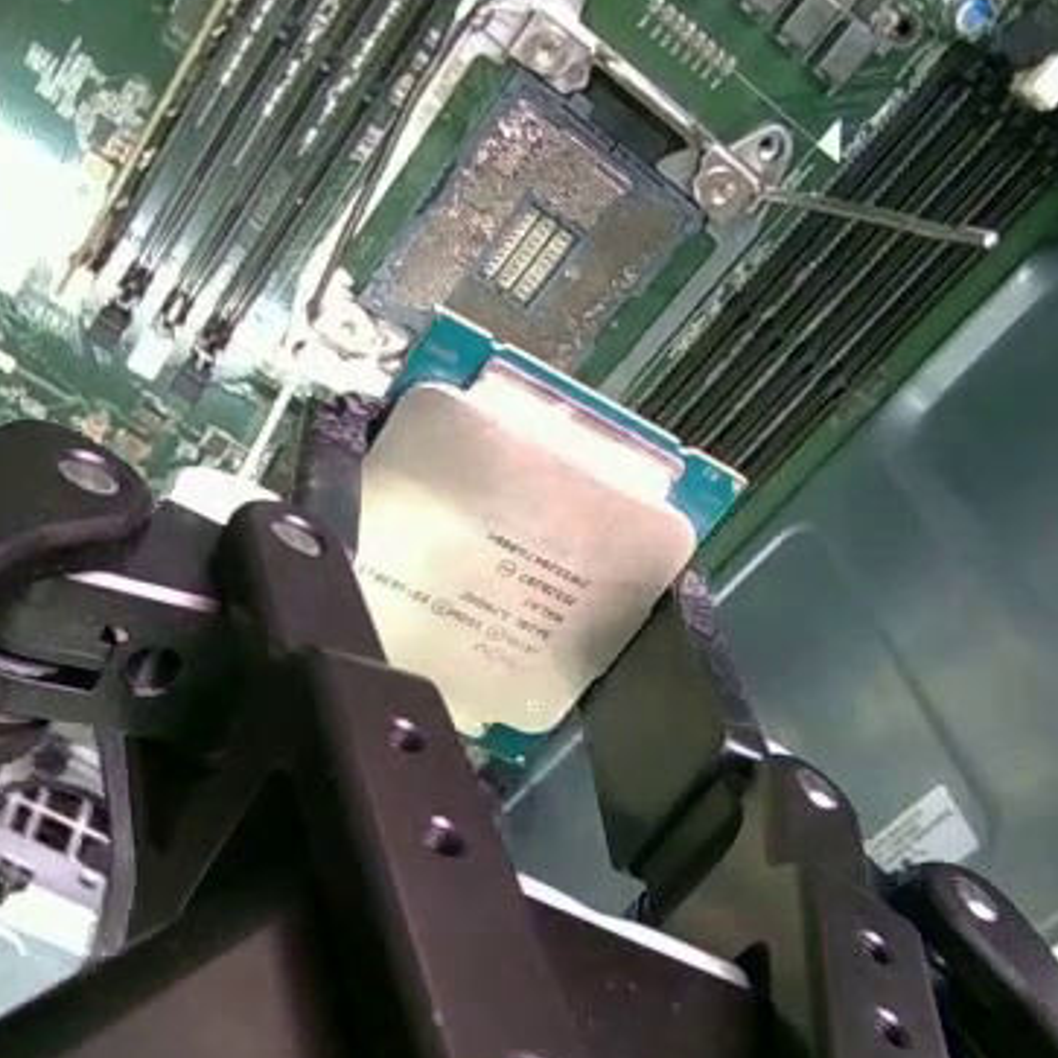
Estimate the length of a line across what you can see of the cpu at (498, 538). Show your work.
Actual size: about 4.3 cm
Endpoints: (364, 454), (639, 626)
Apparent size = sqrt((639 - 364)^2 + (626 - 454)^2) = 324 px
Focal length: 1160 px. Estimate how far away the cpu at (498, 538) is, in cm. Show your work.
Depth = focal length * actual size / apparent size = 1160 * 4.3 / 324 = 15.4 cm
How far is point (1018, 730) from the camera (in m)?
0.20
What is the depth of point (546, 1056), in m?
0.07
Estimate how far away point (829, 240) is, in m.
0.25
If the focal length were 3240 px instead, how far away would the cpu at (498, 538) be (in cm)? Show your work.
Depth = focal length * actual size / apparent size = 3240 * 4.3 / 324 = 43.0 cm
